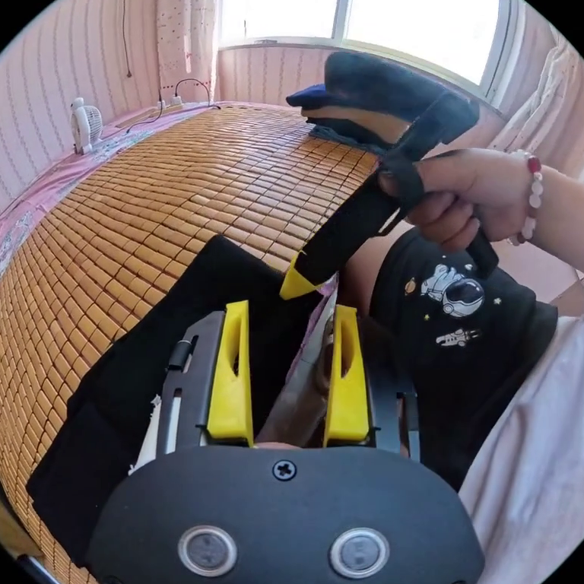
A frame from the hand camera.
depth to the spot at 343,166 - 49.2 cm
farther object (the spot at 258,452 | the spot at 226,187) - the spot at 226,187
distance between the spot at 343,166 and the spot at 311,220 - 25.6 cm
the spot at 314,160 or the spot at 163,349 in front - the spot at 163,349
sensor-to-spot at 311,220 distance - 36.5 cm
